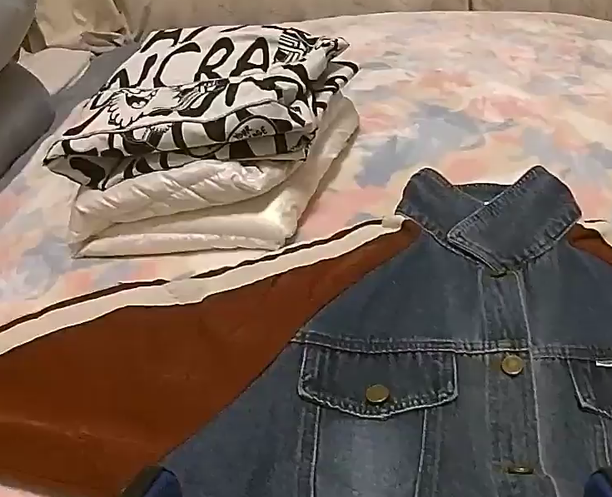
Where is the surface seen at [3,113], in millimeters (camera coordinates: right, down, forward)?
(-602, -282, 873)

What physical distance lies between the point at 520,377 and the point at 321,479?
0.17 m

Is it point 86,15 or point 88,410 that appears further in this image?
point 86,15

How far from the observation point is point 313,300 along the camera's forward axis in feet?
1.55

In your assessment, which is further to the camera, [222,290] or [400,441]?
[222,290]

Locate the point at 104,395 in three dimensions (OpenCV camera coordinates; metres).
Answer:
(-0.180, 0.121, 0.416)

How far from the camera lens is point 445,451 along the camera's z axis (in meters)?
0.32

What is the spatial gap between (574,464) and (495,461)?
5.8 centimetres

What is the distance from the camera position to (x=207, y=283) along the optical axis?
52.8cm

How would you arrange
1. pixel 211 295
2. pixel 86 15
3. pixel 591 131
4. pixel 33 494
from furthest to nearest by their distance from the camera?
1. pixel 86 15
2. pixel 591 131
3. pixel 211 295
4. pixel 33 494

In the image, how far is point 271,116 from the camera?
52.3 cm

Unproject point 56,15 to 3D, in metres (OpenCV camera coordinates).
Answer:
(-0.950, -0.885, 1.626)

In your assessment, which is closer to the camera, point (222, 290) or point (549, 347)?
point (549, 347)

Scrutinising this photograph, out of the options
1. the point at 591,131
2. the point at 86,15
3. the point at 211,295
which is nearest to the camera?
the point at 211,295

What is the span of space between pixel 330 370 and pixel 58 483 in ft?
0.79

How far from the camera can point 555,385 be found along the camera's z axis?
1.156 ft

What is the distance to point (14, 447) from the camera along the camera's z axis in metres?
0.37

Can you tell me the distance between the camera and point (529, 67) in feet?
3.24

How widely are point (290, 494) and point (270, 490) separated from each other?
15 mm

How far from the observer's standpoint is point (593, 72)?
37.32 inches

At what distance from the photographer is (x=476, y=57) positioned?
3.457 ft

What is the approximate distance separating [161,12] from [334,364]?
1.58 m

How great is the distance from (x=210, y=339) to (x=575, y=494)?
0.32 meters
